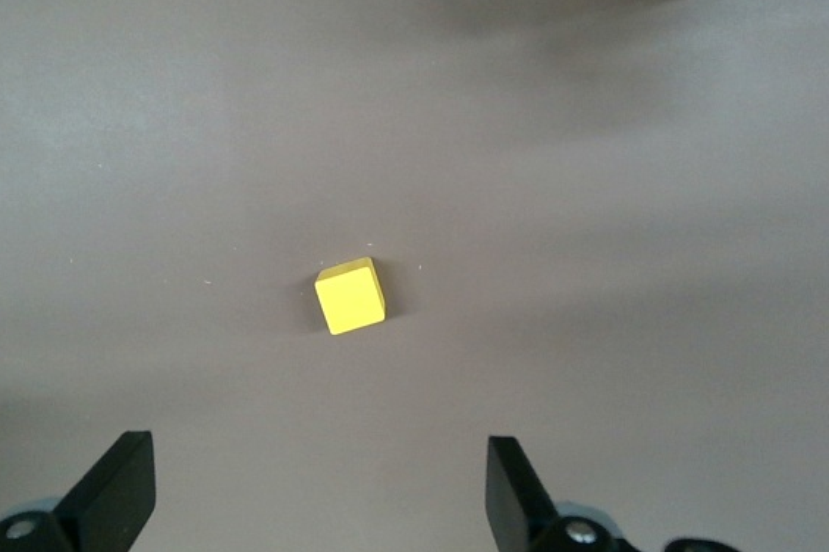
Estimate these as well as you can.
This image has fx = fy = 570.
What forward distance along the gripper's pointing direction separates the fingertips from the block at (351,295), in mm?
316 mm
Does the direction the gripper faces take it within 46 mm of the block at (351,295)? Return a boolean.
true
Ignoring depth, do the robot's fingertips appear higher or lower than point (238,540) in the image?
higher
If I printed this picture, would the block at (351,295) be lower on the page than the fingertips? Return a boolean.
false
